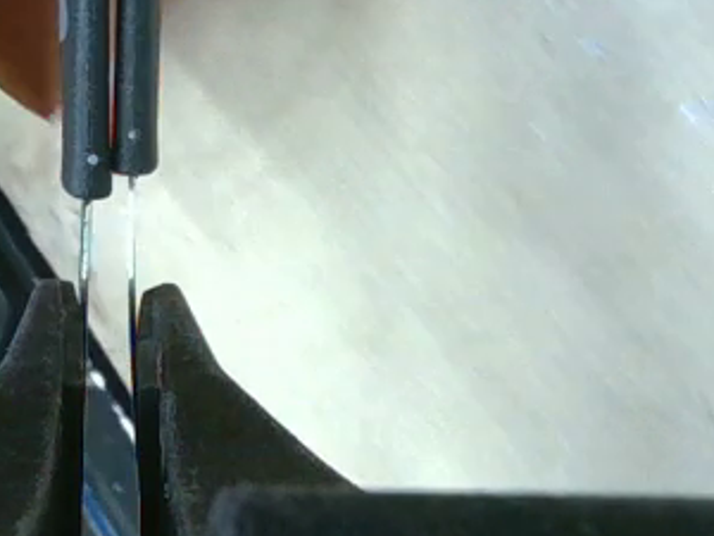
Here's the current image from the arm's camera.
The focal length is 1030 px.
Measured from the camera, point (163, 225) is 12in away.
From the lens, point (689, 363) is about 8in away.
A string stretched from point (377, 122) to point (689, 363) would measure 3in.
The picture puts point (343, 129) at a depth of 9in.
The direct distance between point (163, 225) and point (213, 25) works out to 3in.
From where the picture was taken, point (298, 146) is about 9in away.
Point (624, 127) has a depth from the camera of 7in.
